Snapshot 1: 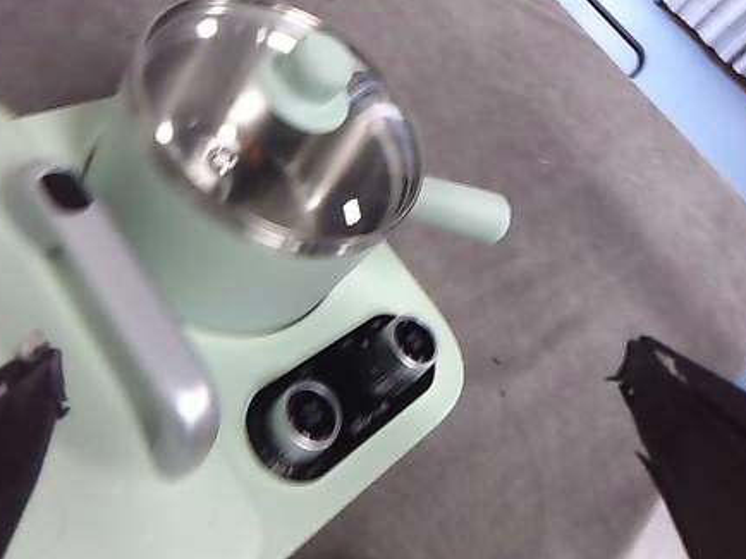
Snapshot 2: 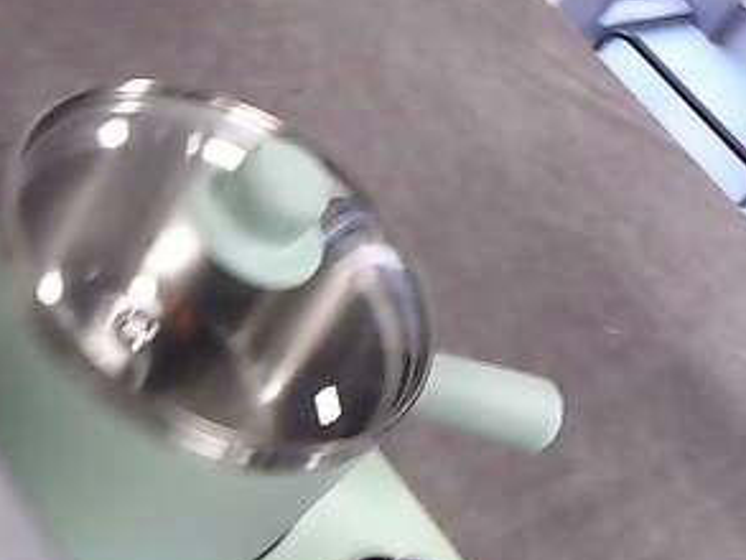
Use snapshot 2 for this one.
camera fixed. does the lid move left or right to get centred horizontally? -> right
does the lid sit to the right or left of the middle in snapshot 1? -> left
